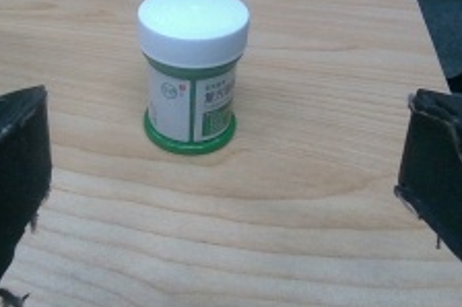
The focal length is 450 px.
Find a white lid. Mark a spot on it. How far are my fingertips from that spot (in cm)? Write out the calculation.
Where the fingertips would meet: at (216, 118), depth: about 11.2 cm
White lid: at (192, 17), depth: about 15.8 cm
Forward = object depth - fingertip depth = 15.8 - 11.2 = 4.6 cm
Right of the fingertips: about -0.5 cm
Down from the fingertips: about -3.3 cm
Distance = sqrt(forward^2 + right^2 + down^2) = sqrt(4.6^2 + (-0.5)^2 + (-3.3)^2) = 5.7 cm
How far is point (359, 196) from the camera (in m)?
0.164
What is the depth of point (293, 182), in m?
0.169
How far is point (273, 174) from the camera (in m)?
0.172
